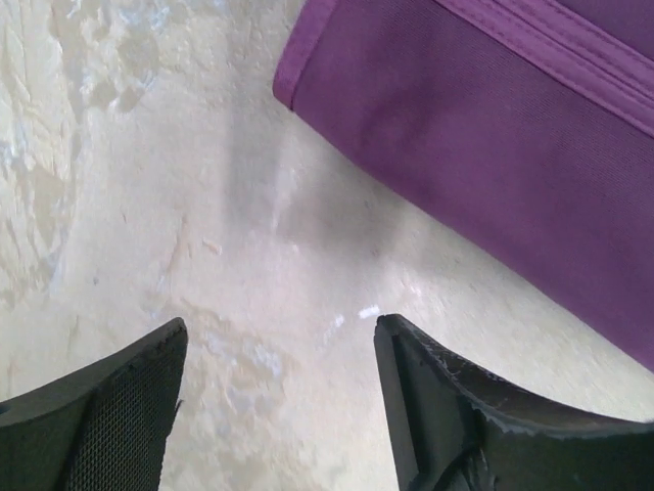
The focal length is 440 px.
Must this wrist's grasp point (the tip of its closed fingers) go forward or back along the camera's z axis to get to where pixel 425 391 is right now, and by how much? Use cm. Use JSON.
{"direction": "back", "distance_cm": 3.9}

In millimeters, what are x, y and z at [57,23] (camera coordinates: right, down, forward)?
(-107, -88, 169)

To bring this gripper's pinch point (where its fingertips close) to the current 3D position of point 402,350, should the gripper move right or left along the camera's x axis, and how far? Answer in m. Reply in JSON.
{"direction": "right", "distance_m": 0.036}

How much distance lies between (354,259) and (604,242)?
0.280 ft

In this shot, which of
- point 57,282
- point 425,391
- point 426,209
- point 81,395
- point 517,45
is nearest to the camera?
point 81,395

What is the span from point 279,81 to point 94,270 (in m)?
0.137

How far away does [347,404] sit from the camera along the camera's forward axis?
0.204 m

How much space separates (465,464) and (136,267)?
173 mm

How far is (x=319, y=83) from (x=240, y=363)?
135 mm

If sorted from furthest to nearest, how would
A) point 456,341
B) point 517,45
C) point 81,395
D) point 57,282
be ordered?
1. point 57,282
2. point 456,341
3. point 517,45
4. point 81,395

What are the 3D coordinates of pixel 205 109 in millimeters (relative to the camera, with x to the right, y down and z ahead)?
(-47, -52, 168)

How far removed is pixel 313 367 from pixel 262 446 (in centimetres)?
6.4

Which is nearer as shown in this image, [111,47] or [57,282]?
[111,47]

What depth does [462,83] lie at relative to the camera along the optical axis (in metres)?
0.137

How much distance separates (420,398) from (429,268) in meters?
0.066

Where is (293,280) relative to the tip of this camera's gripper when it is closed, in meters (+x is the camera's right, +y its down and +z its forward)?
(-0.001, -0.011, 0.039)

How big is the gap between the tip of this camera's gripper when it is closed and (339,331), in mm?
48

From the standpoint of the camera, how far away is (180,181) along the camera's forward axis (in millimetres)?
182

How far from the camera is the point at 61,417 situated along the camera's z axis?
0.071 metres

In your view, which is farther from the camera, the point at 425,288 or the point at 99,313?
the point at 99,313

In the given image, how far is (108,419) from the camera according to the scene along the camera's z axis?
0.088m

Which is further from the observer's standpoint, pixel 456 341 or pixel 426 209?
pixel 456 341

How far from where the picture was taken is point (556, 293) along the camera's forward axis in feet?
0.502

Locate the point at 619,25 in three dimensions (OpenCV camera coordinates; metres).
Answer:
(0.081, -0.061, 0.124)

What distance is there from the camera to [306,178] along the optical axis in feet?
0.552

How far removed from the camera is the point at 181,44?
0.160 meters

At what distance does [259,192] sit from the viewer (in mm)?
175
